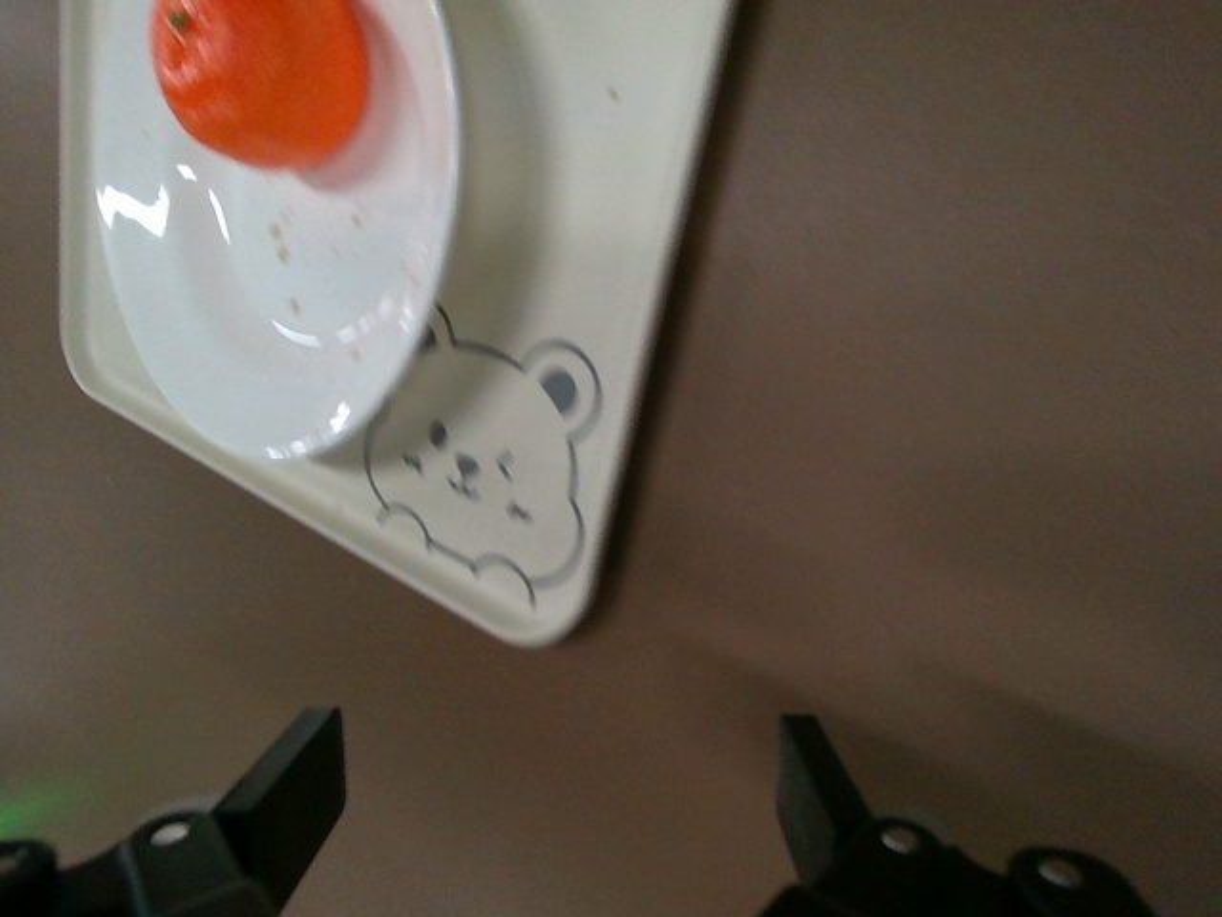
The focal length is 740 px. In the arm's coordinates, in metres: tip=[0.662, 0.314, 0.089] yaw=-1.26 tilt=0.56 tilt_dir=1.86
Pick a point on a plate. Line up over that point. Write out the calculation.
Plate: at (287, 323)
Spot straight below the gripper: (731, 616)
Gap right in the picture ≈ -0.216 m
Gap up in the picture ≈ 0.107 m
Picture right, in the arm's axes = (cos(yaw), sin(yaw)) = (cos(-1.26), sin(-1.26)) = (0.306, -0.952)
Picture up, in the arm's axes = (-sin(yaw), cos(yaw)) = (0.952, 0.306)
Move = gap right * picture right + gap up * picture up = -0.216 * (0.306, -0.952) + 0.107 * (0.952, 0.306) = (0.036, 0.238) m
New position = tip + move = (0.662, 0.314) + (0.036, 0.238) = (0.698, 0.552) m
Distance to move = sqrt(0.036^2 + 0.238^2) = 0.241 m
Already lined up (within 0.02 m)? 0.241 >= 0.02, so no
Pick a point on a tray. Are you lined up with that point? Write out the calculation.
Tray: at (573, 287)
Spot straight below the gripper: (731, 616)
Gap right in the picture ≈ -0.056 m
Gap up in the picture ≈ 0.110 m
Picture right, in the arm's axes = (cos(yaw), sin(yaw)) = (cos(-1.26), sin(-1.26)) = (0.306, -0.952)
Picture up, in the arm's axes = (-sin(yaw), cos(yaw)) = (0.952, 0.306)
Move = gap right * picture right + gap up * picture up = -0.056 * (0.306, -0.952) + 0.110 * (0.952, 0.306) = (0.088, 0.087) m
New position = tip + move = (0.662, 0.314) + (0.088, 0.087) = (0.750, 0.401) m
Distance to move = sqrt(0.088^2 + 0.087^2) = 0.124 m
Lined up (within 0.02 m)? 0.124 >= 0.02, so no
